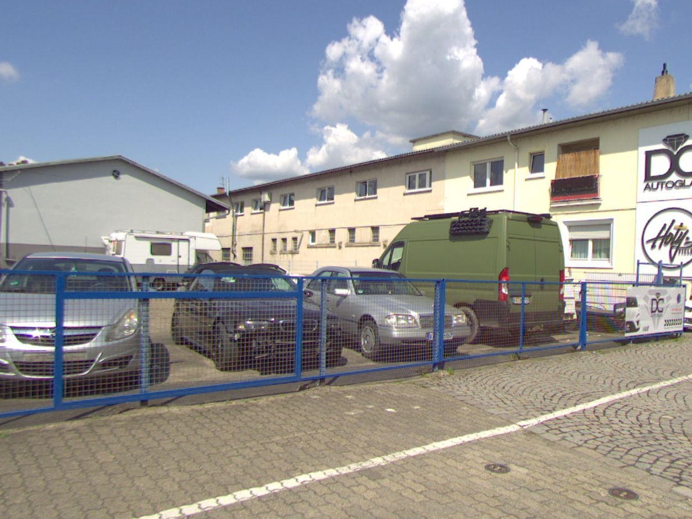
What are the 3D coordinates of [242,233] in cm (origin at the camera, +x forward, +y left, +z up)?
(4359, 799, 199)

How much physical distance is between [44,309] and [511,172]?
70.2 ft

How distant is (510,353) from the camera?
9264 millimetres

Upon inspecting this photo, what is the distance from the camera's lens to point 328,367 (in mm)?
7818

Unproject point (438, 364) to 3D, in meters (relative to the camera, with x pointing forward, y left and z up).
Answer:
(8.09, -1.39, -1.52)

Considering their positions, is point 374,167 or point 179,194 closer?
point 374,167

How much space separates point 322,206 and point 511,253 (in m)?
25.6

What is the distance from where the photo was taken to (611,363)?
8.56m

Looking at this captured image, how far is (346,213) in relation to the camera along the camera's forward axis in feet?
108

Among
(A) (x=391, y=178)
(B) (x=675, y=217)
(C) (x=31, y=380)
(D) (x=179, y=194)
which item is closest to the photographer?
(C) (x=31, y=380)

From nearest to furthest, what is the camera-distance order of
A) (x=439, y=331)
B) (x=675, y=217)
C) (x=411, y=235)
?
(x=439, y=331), (x=411, y=235), (x=675, y=217)

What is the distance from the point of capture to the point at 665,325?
12.0 metres

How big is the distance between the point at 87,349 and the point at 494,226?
724cm

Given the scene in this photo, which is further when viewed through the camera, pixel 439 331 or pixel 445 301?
pixel 445 301

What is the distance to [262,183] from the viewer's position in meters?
40.1

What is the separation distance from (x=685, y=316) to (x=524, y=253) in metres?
5.51

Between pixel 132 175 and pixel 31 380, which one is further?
pixel 132 175

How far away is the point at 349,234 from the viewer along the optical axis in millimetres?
32885

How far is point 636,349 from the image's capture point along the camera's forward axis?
33.5ft

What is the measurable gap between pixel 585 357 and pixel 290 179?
29.6 m

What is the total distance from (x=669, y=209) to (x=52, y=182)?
1170 inches

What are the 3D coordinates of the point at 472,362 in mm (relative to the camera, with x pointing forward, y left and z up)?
(8388, -1974, -1538)

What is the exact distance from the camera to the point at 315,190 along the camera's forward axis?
35.7 metres
